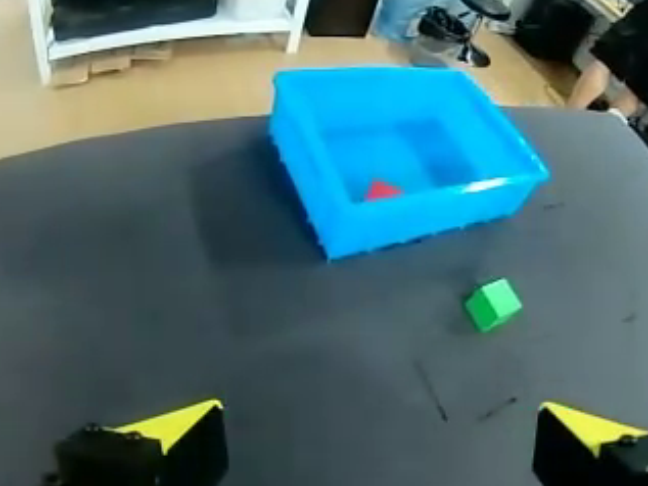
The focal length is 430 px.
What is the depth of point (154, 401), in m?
0.24
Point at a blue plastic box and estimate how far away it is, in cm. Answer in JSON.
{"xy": [411, 129], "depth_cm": 46.9}
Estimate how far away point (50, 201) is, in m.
0.29
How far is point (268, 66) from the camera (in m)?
1.65
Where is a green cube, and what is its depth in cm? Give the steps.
Position in the image: (493, 303)
Edges: (470, 318), (514, 292)
Size in pixels = √((514 − 470)² + (318 − 292)²) = 51 px
Real size ≈ 4.2 cm
Depth = focal length × real size ÷ size in pixels = 430 × 4.2 ÷ 51 = 35.4 cm
